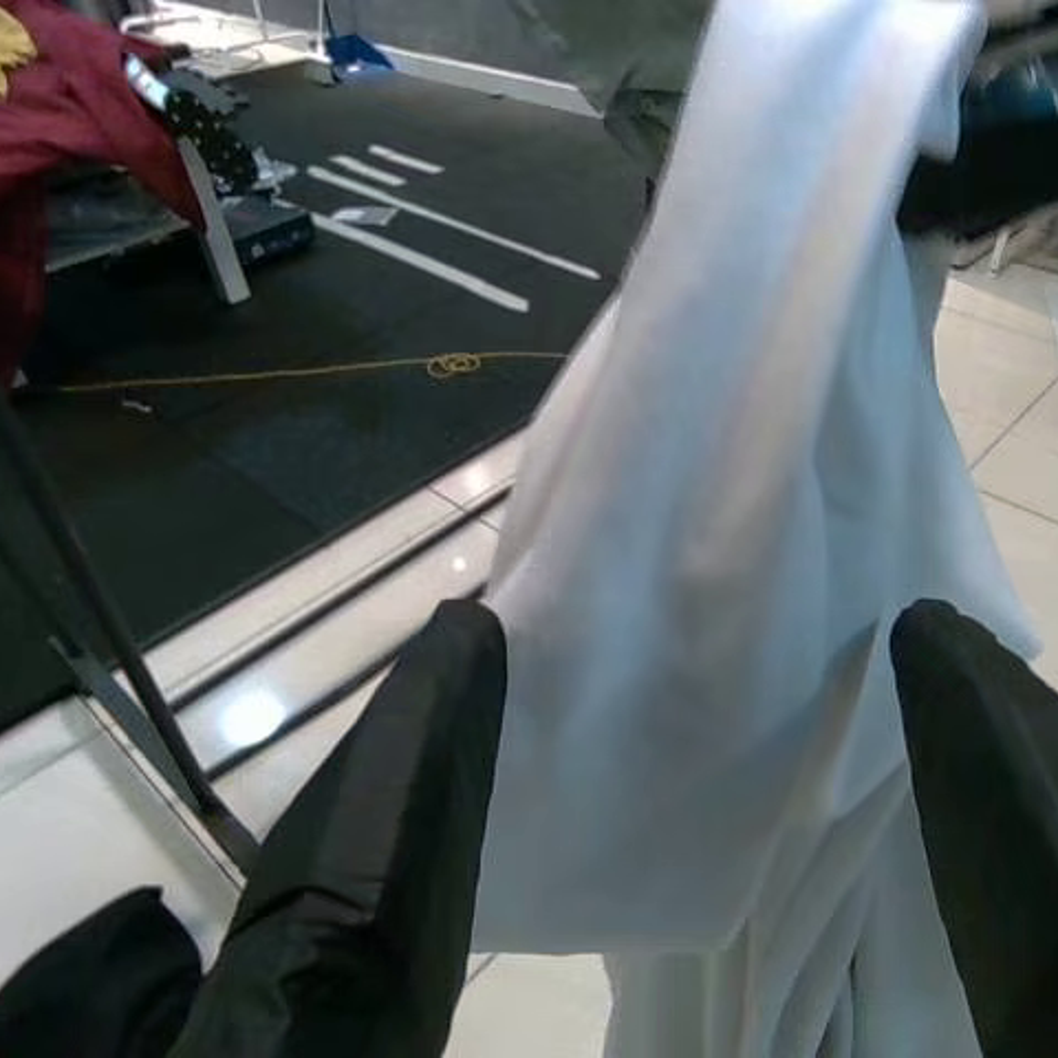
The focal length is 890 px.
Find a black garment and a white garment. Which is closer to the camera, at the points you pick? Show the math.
Black garment: pixel (344, 953), depth ≈ 5.8 cm
White garment: pixel (741, 494), depth ≈ 9.6 cm
Depths: 5.8 < 9.6
Closer to the camera: black garment
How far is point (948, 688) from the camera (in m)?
0.087
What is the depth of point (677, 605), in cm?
10.1
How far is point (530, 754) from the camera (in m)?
0.103
